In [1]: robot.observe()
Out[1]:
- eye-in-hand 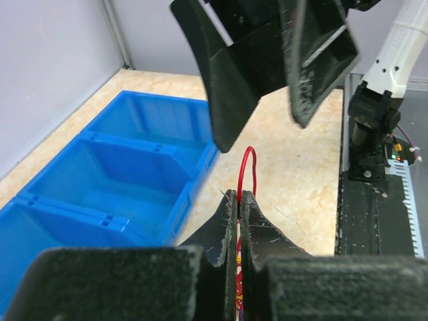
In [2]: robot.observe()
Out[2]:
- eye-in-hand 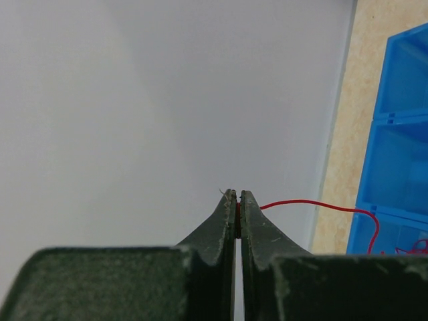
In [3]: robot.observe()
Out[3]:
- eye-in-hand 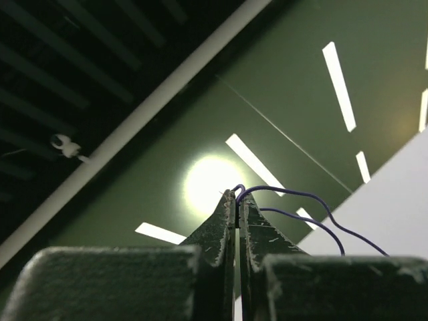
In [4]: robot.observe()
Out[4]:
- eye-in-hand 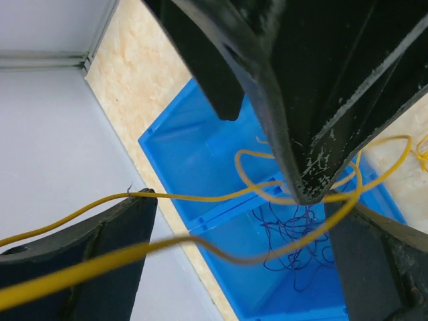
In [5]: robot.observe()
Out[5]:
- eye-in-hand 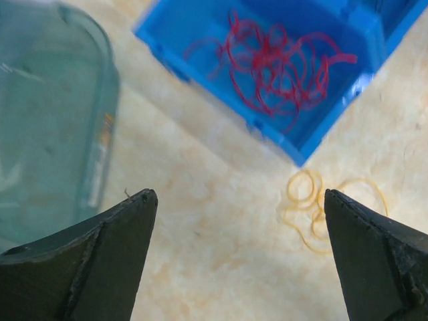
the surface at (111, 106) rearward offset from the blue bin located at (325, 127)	3 in
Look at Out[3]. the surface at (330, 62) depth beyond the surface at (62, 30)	8 in
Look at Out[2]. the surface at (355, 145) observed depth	25 in
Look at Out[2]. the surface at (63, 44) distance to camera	21 in
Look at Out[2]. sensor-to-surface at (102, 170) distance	22 in
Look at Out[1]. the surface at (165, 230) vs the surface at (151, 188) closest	the surface at (165, 230)
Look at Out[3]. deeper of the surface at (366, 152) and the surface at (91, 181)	the surface at (91, 181)
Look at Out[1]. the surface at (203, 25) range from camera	8 in
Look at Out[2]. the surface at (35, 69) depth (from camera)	20 in
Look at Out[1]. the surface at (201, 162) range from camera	22 in
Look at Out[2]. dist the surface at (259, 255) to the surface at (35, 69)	23 in
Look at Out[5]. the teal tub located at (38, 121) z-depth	18 in
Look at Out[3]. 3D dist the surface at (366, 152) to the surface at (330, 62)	16 in
